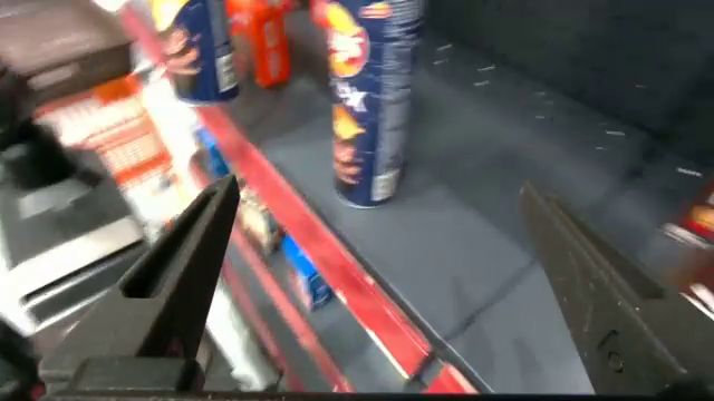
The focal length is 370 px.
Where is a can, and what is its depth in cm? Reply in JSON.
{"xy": [190, 20], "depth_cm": 33.6}
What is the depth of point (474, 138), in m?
0.429
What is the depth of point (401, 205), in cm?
36.3
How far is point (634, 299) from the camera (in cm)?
7.5
